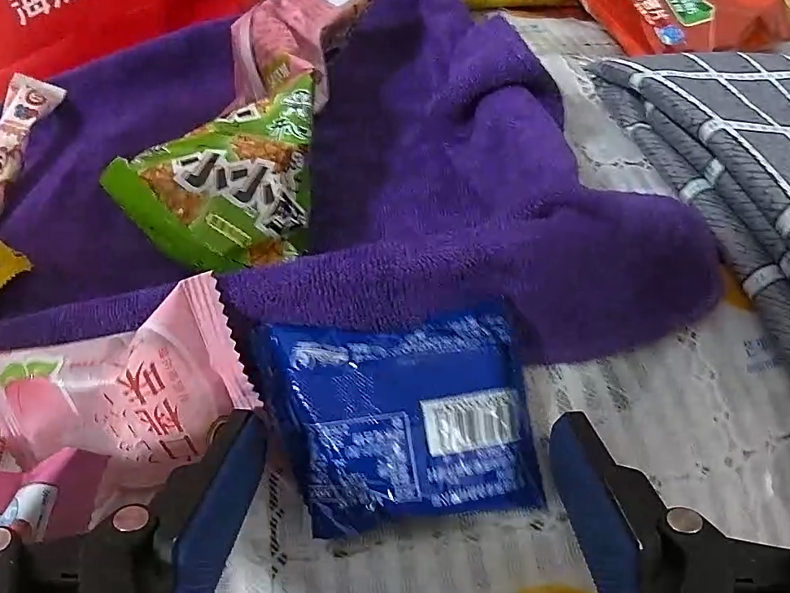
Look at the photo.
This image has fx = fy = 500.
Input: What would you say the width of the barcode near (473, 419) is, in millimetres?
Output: 13 mm
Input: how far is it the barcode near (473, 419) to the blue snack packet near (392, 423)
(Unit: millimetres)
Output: 18 mm
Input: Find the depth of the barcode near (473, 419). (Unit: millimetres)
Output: 108 mm
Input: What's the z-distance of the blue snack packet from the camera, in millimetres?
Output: 106 mm
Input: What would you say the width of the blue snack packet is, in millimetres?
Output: 56 mm
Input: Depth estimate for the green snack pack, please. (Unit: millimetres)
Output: 122 mm
